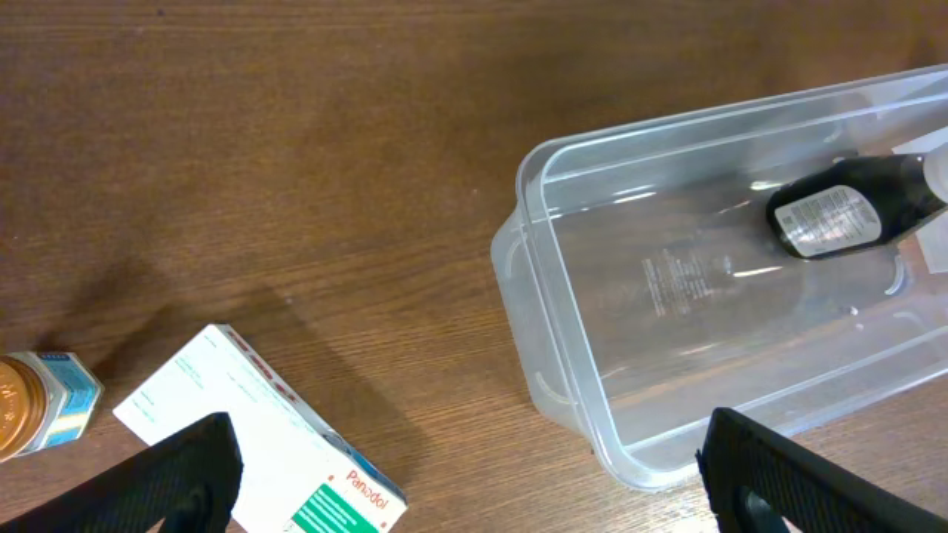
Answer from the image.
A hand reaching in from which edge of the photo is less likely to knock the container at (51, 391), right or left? Right.
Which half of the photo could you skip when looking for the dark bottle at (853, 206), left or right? Left.
